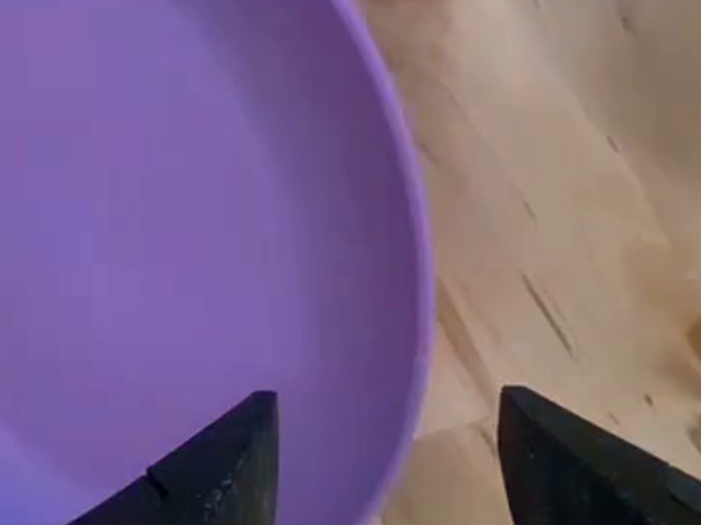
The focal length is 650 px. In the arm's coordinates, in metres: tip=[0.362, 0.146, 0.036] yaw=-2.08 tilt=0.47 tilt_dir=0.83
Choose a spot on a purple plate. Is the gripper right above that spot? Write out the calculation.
Purple plate: pixel (101, 193)
Going straight down, the gripper lands at: (463, 345)
Offset right in the image: about -0.096 m
Offset up in the image: about 0.031 m
Image right, in the arm's axes = (cos(yaw), sin(yaw)) = (cos(-2.08), sin(-2.08)) = (-0.487, -0.873)
Image up, in the arm's axes = (-sin(yaw), cos(yaw)) = (0.873, -0.487)
Move = offset right * image right + offset up * image up = -0.096 * (-0.487, -0.873) + 0.031 * (0.873, -0.487) = (0.074, 0.069) m
Target = tip + move = (0.362, 0.146) + (0.074, 0.069) = (0.436, 0.215) m
Length of the move = sqrt(0.074^2 + 0.069^2) = 0.101 m
Lined up (within 0.02 m)? 0.101 >= 0.02, so no
